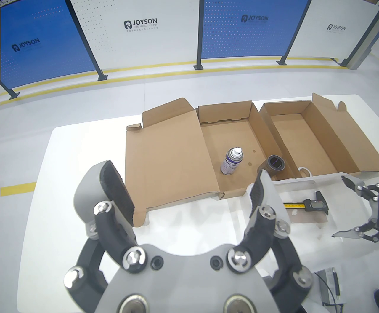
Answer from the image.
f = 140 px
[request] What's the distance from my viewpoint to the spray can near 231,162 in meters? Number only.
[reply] 0.4
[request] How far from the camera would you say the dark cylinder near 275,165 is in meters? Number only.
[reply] 0.4
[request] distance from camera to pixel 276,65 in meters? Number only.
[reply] 2.2
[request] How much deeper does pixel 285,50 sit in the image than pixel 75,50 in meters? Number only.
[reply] 0.4
